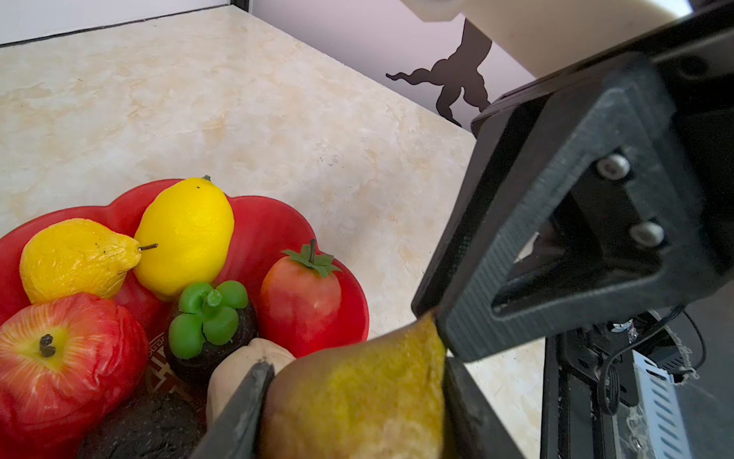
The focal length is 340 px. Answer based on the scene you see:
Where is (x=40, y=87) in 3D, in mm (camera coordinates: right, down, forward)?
(-376, -153, 361)

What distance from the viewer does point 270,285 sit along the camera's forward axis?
9.44 inches

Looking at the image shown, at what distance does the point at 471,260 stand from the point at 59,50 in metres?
0.58

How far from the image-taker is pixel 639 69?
3.54 inches

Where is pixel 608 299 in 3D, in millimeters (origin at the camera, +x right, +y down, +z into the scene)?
(69, 18, 104)

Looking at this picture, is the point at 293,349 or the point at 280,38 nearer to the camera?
the point at 293,349

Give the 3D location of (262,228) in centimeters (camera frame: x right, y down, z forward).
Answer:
(-9.2, -0.2, 29.9)

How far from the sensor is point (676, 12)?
0.09 meters

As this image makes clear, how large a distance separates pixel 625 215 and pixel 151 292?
0.939 ft

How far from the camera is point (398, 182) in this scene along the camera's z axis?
0.46m

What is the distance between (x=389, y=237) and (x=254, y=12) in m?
0.66

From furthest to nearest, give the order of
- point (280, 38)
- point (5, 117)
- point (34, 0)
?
point (280, 38) > point (34, 0) > point (5, 117)

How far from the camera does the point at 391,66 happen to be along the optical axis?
67.5 cm

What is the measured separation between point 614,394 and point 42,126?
1.991ft

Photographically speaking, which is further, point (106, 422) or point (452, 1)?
point (106, 422)

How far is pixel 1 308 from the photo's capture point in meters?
0.20

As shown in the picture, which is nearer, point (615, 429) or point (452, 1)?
point (452, 1)

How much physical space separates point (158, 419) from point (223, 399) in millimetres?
30

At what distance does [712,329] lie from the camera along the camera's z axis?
0.47m

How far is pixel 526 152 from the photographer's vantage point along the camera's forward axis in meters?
0.11

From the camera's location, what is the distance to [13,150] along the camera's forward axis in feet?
0.99

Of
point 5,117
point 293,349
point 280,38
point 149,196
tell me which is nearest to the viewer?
point 293,349

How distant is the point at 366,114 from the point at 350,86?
0.09m
